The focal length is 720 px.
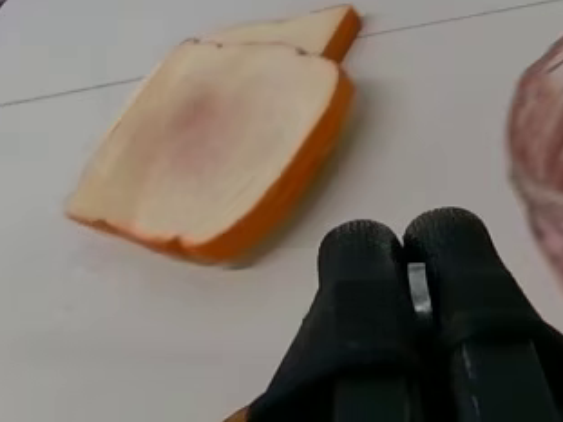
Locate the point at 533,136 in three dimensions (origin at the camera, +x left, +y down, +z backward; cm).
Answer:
(-4.7, -1.4, -13.0)

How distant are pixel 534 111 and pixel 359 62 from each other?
19.9cm

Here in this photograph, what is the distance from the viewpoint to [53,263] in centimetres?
37.0

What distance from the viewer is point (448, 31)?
0.982 ft

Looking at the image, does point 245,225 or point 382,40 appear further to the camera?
point 382,40

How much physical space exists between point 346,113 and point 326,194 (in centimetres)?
3.4

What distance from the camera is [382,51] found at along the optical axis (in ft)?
1.04

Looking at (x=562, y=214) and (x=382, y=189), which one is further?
(x=382, y=189)

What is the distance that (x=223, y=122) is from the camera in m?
0.31

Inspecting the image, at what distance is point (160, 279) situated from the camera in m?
0.31

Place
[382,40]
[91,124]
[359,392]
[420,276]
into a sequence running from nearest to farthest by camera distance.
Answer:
[359,392], [420,276], [382,40], [91,124]

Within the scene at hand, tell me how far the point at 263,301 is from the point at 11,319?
0.16m

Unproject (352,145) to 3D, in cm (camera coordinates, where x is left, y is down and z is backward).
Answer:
(-2.9, -2.7, -28.9)

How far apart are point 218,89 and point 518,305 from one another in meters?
0.27

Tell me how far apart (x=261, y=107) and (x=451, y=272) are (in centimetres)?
22.8

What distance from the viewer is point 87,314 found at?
1.065 feet

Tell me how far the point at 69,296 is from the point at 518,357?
304 mm

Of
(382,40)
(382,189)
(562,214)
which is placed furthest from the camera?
(382,40)

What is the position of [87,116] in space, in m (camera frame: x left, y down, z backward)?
(0.123, -0.060, -0.462)

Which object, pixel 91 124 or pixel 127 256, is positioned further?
pixel 91 124

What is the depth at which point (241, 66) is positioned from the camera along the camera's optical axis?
330 mm

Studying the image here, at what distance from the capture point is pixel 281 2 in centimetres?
40.6

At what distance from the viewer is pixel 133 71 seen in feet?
1.53
